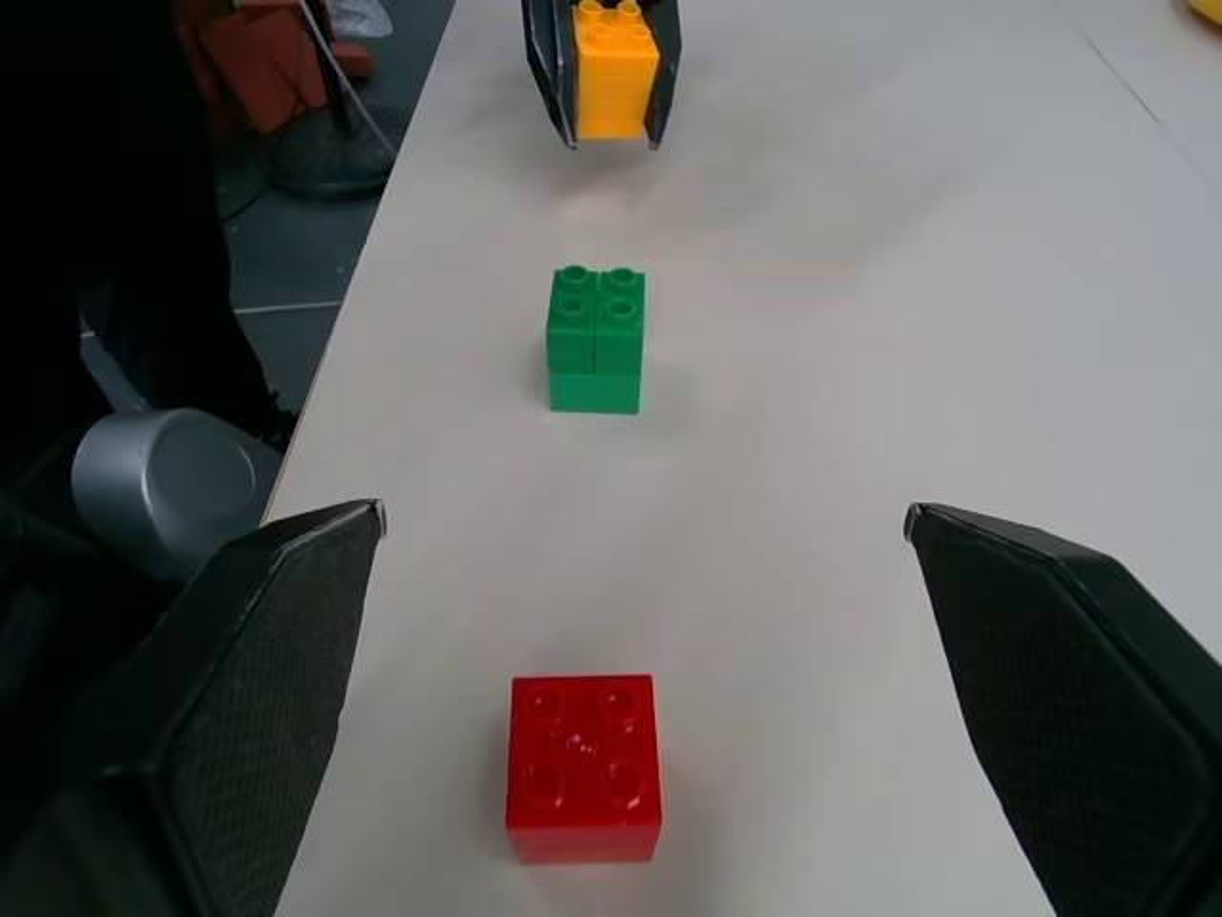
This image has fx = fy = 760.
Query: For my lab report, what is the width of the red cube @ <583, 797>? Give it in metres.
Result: ~0.030 m
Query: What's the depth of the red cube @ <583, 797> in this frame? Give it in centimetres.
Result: ~14.5 cm
